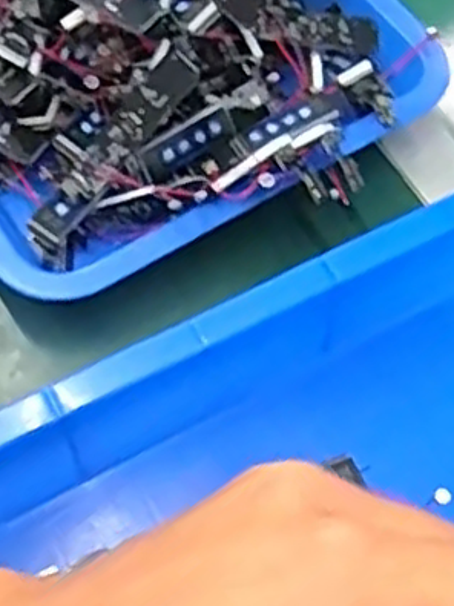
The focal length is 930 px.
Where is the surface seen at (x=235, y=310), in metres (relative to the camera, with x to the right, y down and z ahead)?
(0.003, 0.003, 0.370)

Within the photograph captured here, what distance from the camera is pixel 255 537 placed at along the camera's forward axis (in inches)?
7.21

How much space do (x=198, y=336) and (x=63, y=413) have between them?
6.0cm

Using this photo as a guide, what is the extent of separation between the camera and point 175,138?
448 millimetres

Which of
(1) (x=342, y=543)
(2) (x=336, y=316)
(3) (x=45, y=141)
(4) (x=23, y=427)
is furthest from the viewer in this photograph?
(3) (x=45, y=141)

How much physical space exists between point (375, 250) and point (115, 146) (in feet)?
0.438

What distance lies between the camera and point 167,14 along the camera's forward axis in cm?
42.6

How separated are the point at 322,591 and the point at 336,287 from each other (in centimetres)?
21.8

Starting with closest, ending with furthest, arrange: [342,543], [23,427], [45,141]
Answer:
1. [342,543]
2. [23,427]
3. [45,141]

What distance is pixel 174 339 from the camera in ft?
1.189

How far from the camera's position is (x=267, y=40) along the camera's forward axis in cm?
47.6

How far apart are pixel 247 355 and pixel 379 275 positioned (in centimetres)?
6.6

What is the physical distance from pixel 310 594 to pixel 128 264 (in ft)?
0.908

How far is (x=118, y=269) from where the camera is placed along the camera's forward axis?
432 mm

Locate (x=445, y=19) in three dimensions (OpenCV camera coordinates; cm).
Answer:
(23.4, -30.3, 99.9)

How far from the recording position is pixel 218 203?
1.442 feet

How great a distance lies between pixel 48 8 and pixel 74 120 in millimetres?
53

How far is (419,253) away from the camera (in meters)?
0.399

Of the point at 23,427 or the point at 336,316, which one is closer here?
the point at 23,427

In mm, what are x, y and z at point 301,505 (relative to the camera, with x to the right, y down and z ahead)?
(15, 41, 186)

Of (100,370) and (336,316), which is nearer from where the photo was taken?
(100,370)

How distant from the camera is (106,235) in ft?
1.521

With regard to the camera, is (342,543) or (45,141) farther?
(45,141)
